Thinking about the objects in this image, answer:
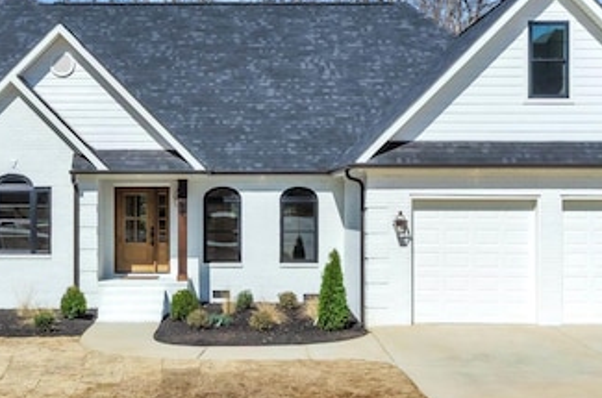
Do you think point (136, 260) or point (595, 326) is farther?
point (136, 260)

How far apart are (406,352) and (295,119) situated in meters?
7.85

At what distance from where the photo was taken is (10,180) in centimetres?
1597

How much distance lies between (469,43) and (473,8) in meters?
22.7

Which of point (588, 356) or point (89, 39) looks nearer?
point (588, 356)

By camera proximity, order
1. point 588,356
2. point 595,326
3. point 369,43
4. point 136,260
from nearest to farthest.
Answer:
point 588,356 → point 595,326 → point 136,260 → point 369,43

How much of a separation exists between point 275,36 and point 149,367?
39.1ft

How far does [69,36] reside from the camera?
1676cm

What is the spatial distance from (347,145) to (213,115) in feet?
10.9

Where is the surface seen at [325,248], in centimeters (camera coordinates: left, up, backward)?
(-52, -114, -1778)

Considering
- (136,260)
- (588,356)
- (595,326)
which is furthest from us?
(136,260)

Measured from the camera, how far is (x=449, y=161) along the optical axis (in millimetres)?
14507

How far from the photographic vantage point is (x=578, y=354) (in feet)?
41.3

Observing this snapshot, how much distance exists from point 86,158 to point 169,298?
3.50 meters

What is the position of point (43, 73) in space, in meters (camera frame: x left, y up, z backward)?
(5.82, 2.85, -16.83)

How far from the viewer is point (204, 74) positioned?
65.1 feet

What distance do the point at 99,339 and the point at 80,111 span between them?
19.2ft

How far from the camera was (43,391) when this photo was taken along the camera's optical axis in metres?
9.92

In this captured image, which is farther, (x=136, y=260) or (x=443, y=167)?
(x=136, y=260)

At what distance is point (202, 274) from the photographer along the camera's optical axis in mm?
17400

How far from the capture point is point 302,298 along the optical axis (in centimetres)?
1759

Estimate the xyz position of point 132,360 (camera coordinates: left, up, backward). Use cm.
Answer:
(268, -256, -1199)

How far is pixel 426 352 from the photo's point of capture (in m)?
12.6
